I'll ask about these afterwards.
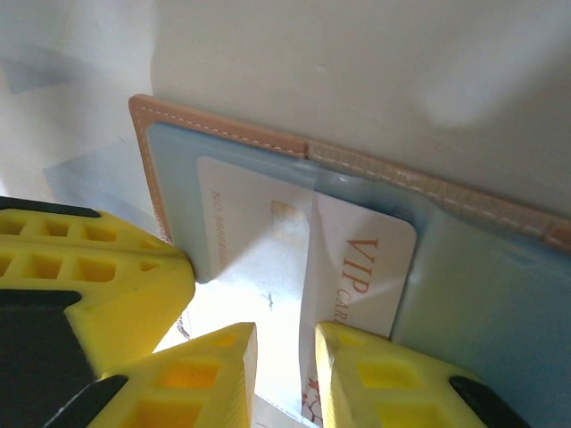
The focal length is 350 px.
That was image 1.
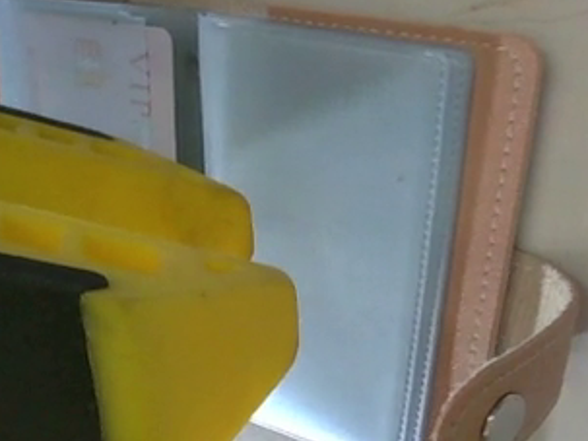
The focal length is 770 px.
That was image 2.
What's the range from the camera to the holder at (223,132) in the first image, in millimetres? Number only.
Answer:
84
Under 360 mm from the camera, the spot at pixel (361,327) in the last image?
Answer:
yes
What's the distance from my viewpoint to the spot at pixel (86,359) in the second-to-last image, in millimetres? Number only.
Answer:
87
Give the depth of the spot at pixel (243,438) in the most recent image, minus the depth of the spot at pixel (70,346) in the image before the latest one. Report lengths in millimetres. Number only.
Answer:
128
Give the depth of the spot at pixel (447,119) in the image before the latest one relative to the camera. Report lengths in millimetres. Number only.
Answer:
55
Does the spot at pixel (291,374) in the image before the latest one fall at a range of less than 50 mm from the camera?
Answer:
no
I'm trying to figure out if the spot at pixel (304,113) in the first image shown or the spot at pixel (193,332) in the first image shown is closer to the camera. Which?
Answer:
spot at pixel (304,113) in the first image shown
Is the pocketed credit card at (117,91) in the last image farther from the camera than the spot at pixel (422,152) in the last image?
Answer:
yes
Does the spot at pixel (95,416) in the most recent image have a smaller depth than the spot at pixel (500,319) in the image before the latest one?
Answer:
no
